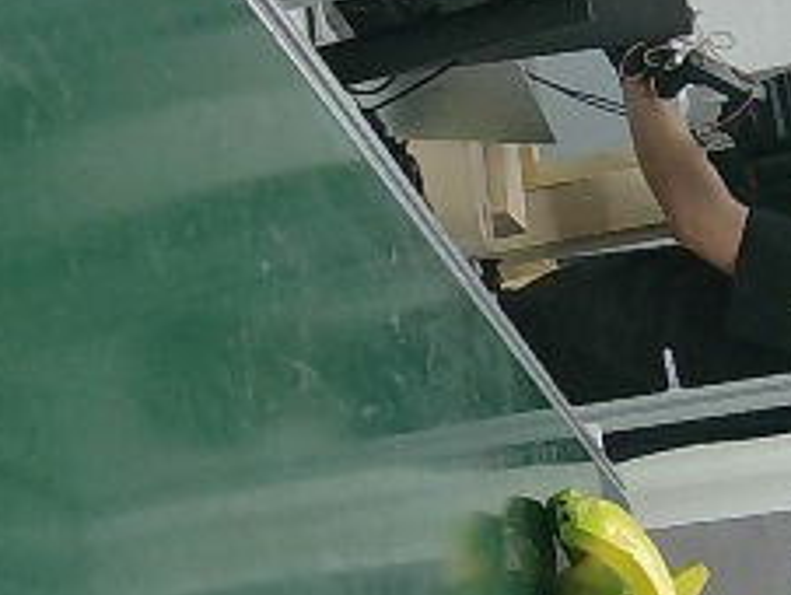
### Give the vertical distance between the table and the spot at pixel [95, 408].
roughly 0.0 centimeters

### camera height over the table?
roughly 16.3 centimeters

